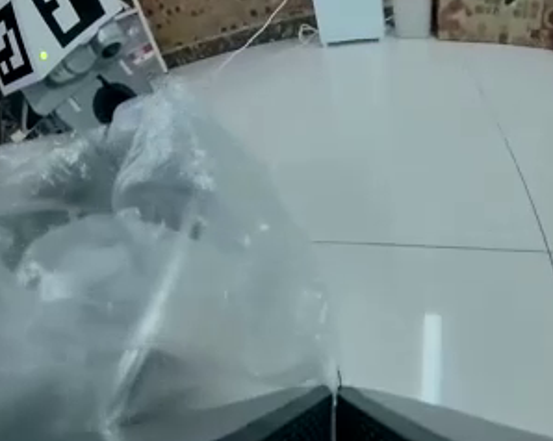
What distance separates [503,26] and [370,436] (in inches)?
61.00

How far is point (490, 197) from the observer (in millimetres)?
396

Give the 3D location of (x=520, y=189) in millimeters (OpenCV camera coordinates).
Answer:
(429, -67, 384)

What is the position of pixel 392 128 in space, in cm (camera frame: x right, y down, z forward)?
(26.8, -22.5, 61.8)

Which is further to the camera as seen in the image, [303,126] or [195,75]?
[195,75]

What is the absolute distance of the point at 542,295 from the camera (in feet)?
0.85

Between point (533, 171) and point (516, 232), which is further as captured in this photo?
point (533, 171)

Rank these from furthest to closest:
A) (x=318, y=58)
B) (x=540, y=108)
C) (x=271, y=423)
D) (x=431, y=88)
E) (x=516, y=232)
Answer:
(x=318, y=58) > (x=431, y=88) > (x=540, y=108) > (x=516, y=232) > (x=271, y=423)

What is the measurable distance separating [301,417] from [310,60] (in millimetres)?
1348

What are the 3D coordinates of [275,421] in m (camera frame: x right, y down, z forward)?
(-0.003, 0.062, 0.075)

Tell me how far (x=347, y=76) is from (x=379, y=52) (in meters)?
0.30

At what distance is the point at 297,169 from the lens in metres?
0.61

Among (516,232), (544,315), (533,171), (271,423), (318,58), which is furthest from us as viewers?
(318,58)

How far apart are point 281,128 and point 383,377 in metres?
0.66

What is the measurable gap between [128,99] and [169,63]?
7.115 feet

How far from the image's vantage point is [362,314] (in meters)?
0.34

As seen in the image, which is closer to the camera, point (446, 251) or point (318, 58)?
point (446, 251)

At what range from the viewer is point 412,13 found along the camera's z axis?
3.452 ft

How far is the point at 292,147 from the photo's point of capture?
2.221 ft

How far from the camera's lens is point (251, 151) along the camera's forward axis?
72.3 cm

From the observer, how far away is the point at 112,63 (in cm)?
22.8

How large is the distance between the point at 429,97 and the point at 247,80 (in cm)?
78.2

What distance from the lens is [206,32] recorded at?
1769 millimetres
